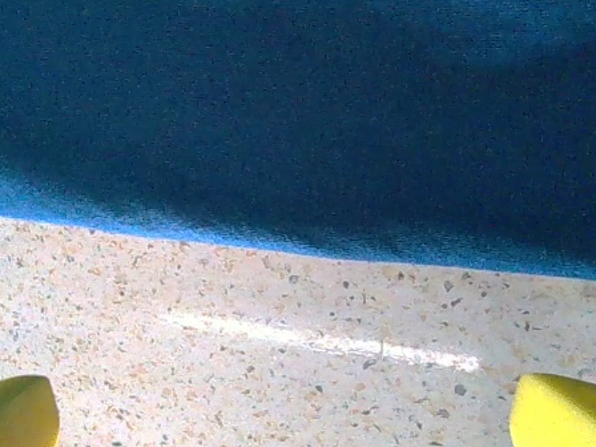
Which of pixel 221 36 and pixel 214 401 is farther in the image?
pixel 214 401

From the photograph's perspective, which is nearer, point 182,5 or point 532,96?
point 532,96

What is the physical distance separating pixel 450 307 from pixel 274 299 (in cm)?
5.7

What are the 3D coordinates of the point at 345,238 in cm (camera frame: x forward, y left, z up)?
(15.4, -1.4, -0.4)

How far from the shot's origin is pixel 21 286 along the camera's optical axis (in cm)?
22.0

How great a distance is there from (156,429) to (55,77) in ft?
0.470

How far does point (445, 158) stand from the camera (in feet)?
0.474

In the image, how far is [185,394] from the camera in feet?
0.663

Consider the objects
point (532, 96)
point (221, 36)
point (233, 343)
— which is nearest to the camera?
point (532, 96)

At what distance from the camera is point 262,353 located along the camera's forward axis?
185 mm

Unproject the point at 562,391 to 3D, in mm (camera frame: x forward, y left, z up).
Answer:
(83, -41, -26)

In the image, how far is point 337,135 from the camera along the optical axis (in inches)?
6.05

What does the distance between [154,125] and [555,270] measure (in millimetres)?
129

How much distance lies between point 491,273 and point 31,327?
0.190 m

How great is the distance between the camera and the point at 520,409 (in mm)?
94

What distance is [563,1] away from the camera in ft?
0.413

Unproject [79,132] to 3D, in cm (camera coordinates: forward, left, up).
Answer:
(18.3, 7.9, 3.3)

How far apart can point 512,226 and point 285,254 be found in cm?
7.1

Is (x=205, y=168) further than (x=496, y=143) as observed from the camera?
Yes

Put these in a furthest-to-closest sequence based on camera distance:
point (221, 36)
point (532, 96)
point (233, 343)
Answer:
point (233, 343), point (221, 36), point (532, 96)

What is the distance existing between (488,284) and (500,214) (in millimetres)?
23

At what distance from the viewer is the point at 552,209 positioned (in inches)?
5.34

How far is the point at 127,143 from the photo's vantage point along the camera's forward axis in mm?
178
